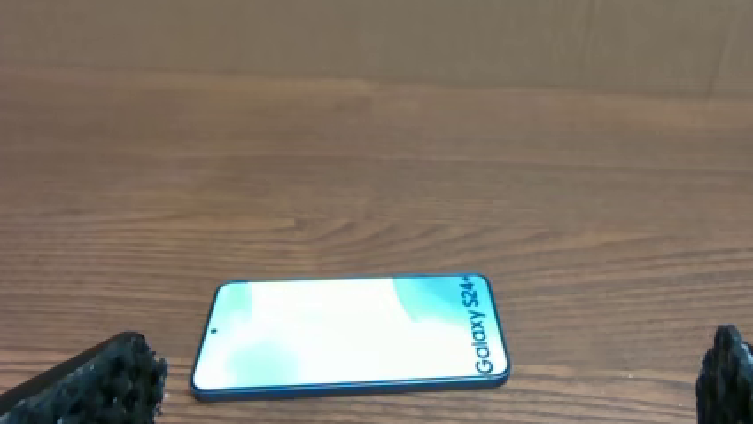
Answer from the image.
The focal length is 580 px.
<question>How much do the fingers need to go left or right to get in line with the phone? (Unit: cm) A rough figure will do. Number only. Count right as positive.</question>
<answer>-4</answer>
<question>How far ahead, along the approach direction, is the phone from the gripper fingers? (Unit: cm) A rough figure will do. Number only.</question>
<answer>16</answer>
